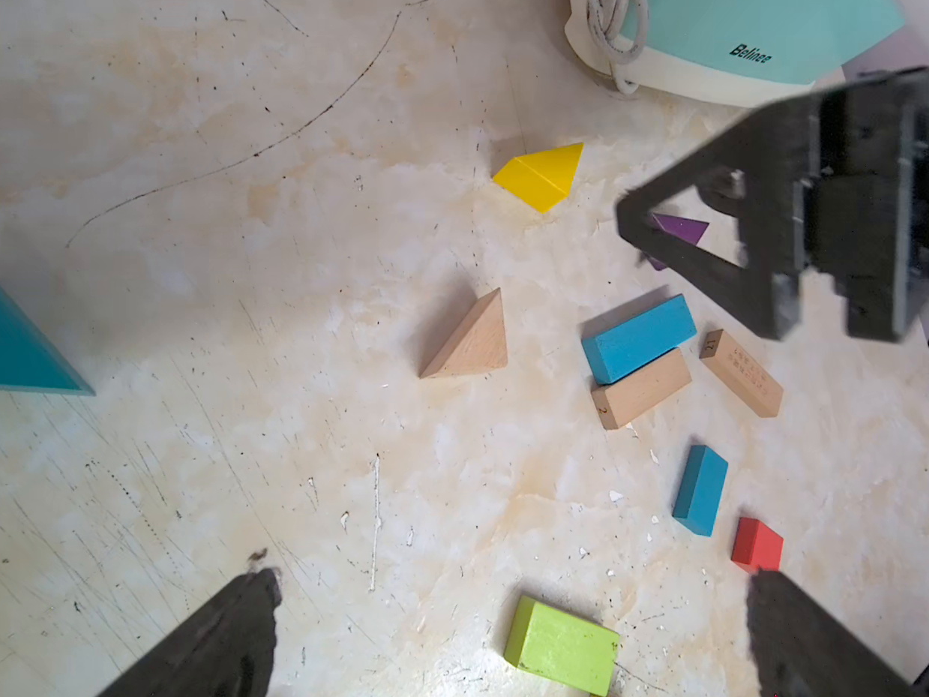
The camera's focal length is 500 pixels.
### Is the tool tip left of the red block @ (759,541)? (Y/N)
Y.

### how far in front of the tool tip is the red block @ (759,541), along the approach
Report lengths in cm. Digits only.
18.4

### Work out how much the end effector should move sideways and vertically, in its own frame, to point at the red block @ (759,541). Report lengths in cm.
18.0 right and 19.9 down

